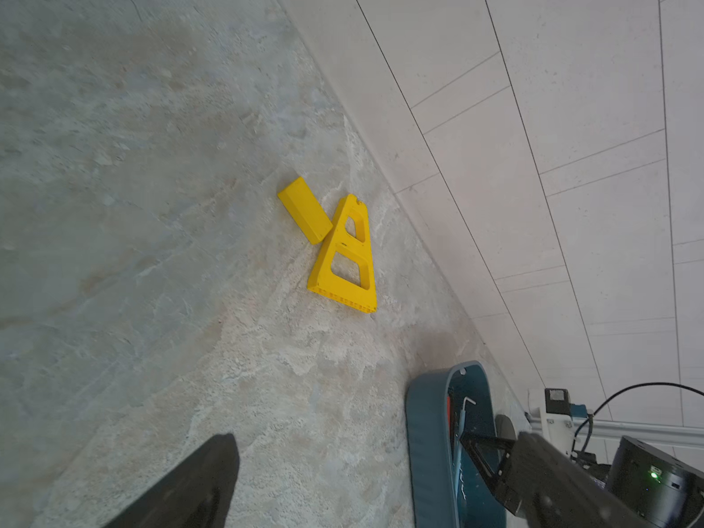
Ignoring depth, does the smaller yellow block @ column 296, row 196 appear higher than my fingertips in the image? Yes.
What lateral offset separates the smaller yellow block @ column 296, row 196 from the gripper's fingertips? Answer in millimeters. The left-right offset of the smaller yellow block @ column 296, row 196 with respect to the end effector is 80 mm to the left.
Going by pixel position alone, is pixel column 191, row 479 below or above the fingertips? Pixel column 191, row 479 appears below the fingertips in the 2D image.
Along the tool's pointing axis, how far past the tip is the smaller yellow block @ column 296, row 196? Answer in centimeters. The along-axis distance from the fingertips to the smaller yellow block @ column 296, row 196 works out to 23.1 cm.
